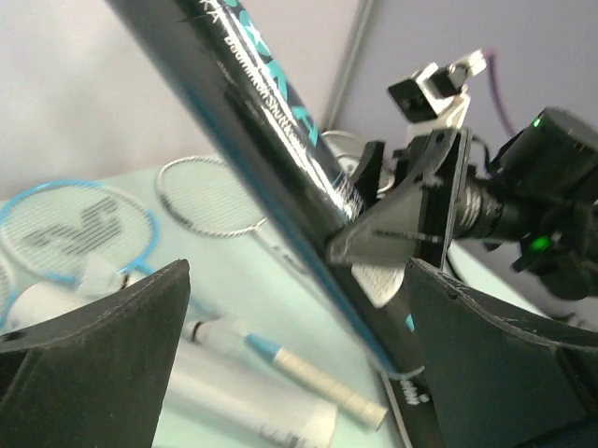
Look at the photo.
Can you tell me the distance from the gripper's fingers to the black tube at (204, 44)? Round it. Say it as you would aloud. Fourteen centimetres.
